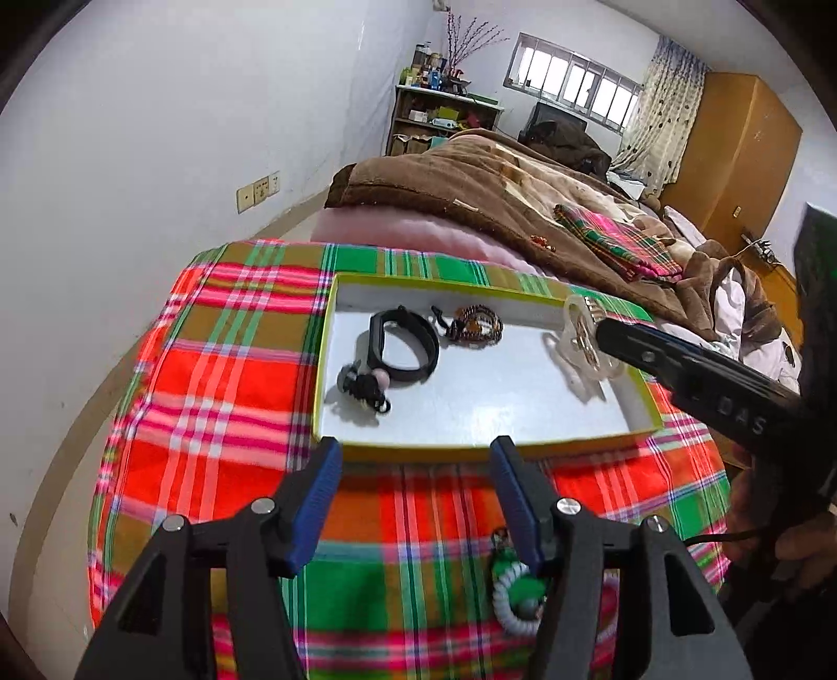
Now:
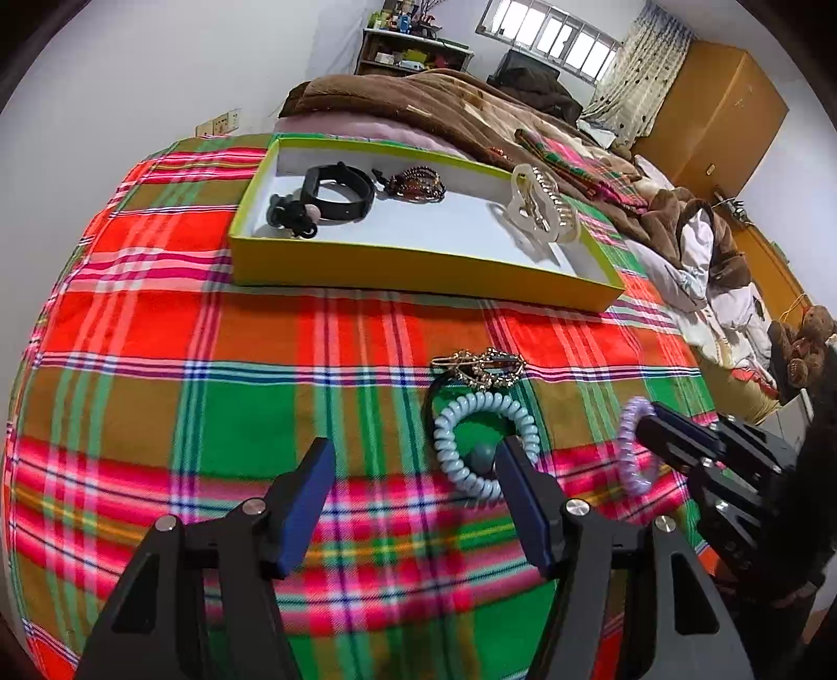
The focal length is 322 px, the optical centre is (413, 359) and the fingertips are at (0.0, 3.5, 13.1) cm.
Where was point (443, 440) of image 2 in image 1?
[500, 600]
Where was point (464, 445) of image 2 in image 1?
[515, 598]
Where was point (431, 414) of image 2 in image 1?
[491, 577]
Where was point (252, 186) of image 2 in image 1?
[319, 338]
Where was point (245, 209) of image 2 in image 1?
[320, 380]
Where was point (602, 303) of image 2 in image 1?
[641, 438]
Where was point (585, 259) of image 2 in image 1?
[631, 393]
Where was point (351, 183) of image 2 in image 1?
[414, 331]
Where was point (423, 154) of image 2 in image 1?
[479, 288]
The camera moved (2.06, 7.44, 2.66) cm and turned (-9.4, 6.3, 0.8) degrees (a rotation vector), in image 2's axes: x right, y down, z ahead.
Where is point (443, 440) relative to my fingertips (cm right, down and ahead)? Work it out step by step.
Same point in image 1: (500, 600)
Lens distortion: too large to triangulate
Estimated depth ≈ 13.5 cm
Right of the camera = (x − centre x) × depth ÷ focal length = (443 − 413) × 13.5 ÷ 322 = 1.3 cm
Down from the camera = (y − centre y) × depth ÷ focal length = (440 − 359) × 13.5 ÷ 322 = 3.4 cm
From the fingertips = (right, down, depth) − fingertips = (1.3, 3.4, 13.5) − (0.0, 3.5, 13.1) = (1.3, -0.1, 0.4) cm
If I closed now, would that point be between the fingertips? yes
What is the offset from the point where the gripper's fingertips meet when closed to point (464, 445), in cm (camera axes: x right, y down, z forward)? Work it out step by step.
Same point in image 1: (515, 598)
Lens distortion: too large to triangulate
Estimated depth ≈ 14.6 cm
Right of the camera = (x − centre x) × depth ÷ focal length = (464 − 413) × 14.6 ÷ 322 = 2.3 cm
Down from the camera = (y − centre y) × depth ÷ focal length = (445 − 359) × 14.6 ÷ 322 = 3.9 cm
From the fingertips = (right, down, depth) − fingertips = (2.3, 3.9, 14.6) − (0.0, 3.5, 13.1) = (2.3, 0.4, 1.5) cm
If I closed now, would that point be between the fingertips? maybe
